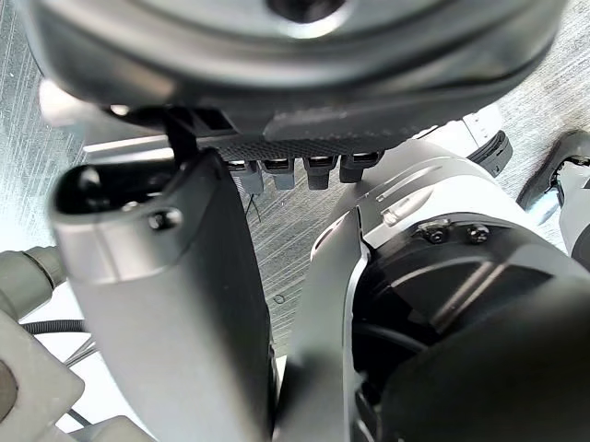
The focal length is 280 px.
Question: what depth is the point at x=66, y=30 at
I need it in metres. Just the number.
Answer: 0.038

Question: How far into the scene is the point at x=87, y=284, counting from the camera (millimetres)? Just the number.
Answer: 44

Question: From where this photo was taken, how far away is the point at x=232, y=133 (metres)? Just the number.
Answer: 0.070

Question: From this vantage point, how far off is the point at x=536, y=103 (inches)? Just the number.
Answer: 20.7

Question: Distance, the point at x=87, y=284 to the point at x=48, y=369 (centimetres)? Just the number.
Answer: 27.3

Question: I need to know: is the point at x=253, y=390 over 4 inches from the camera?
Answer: No.

